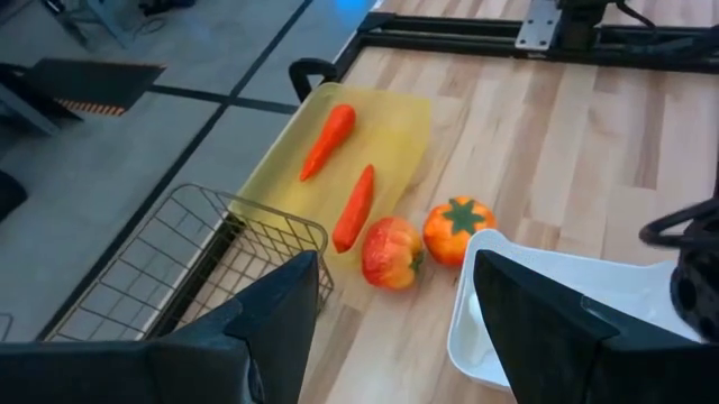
Work out how far the spot at 192,131 is from the camera's viewpoint. About 2.14 m.
Work out how far the spot at 237,124 is from the camera's viewpoint. About 2.07 m.
Work out how far the spot at 689,53 is from the camera's viewpoint. About 0.49 m.
